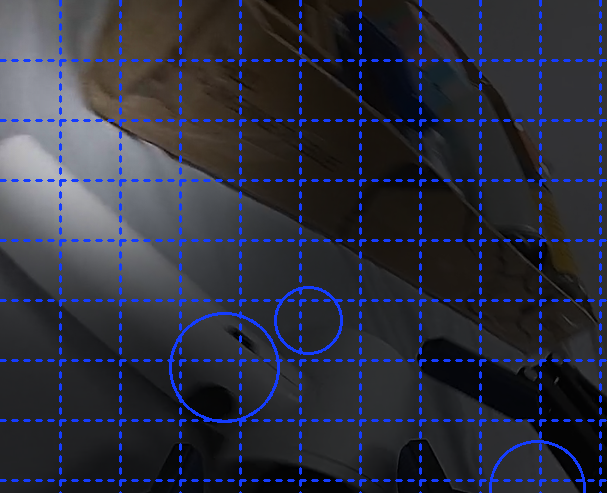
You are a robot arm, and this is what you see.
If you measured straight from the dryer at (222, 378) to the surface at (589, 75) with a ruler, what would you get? Approximately 100.7cm.
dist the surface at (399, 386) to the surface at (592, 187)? My estimate is 122.1cm.
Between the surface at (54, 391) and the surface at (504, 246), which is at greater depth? My answer is the surface at (504, 246).
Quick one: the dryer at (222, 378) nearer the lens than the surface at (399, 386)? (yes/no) Yes.
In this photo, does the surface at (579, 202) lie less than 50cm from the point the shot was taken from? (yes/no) No.
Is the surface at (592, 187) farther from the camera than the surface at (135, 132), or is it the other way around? The surface at (592, 187) is more distant.
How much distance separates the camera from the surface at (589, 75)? I'd say 81.7cm.
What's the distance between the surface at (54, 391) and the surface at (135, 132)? Roughly 10.8cm.
